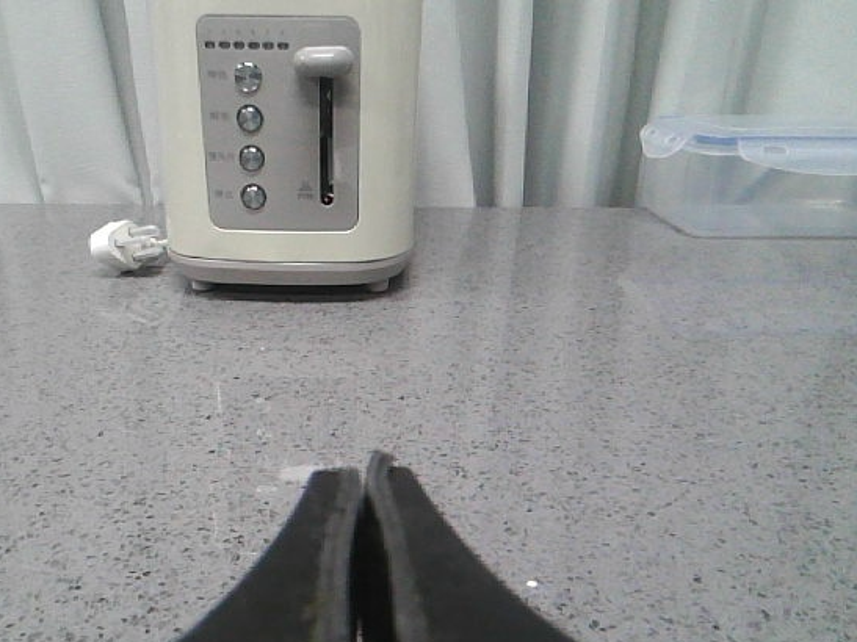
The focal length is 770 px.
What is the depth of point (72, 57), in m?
0.64
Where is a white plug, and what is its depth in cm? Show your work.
Position in the image: (124, 246)
Endpoints: (128, 220), (128, 270)
Size in pixels = 270 - 220 = 50 px
Actual size ≈ 3.3 cm
Depth = focal length * actual size / size in pixels = 770 * 3.3 / 50 = 50.8 cm
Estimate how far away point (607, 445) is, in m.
0.30
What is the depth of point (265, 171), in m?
0.42
